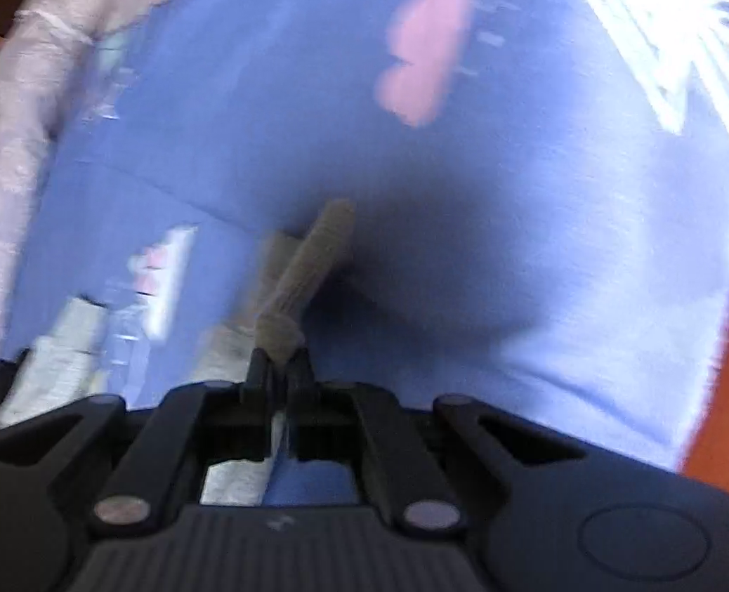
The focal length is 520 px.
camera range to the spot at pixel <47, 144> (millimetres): 781
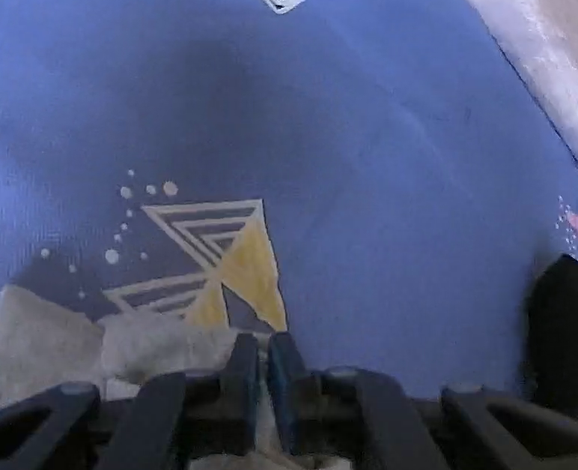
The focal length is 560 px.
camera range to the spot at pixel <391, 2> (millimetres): 450
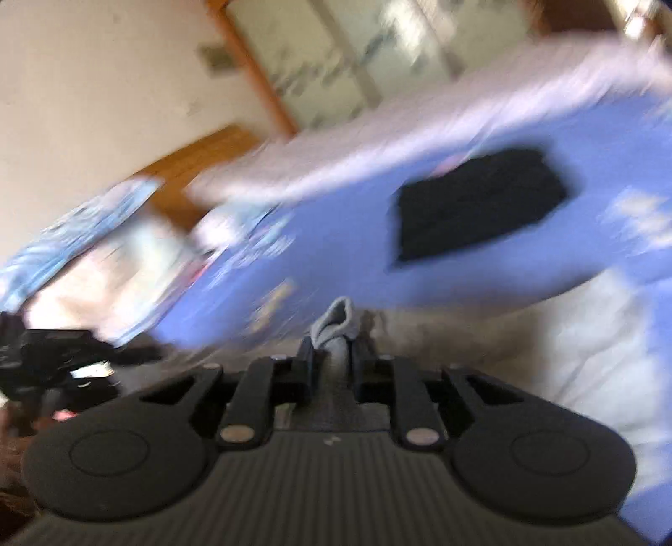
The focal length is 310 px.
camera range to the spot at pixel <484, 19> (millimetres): 1360
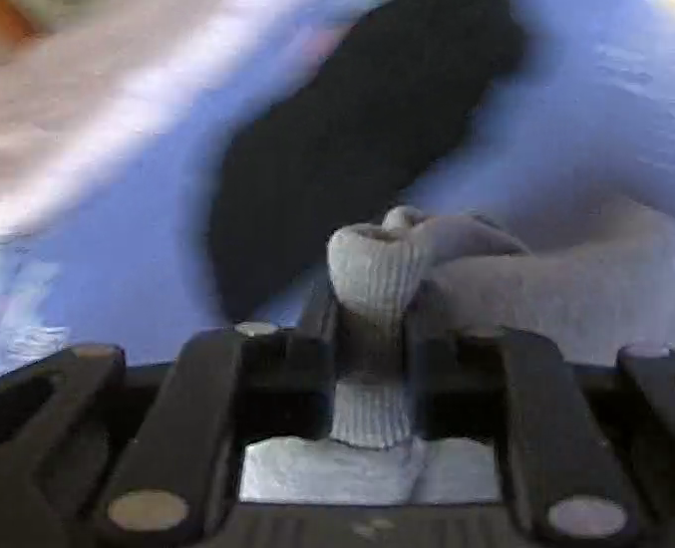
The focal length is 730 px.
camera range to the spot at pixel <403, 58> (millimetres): 481
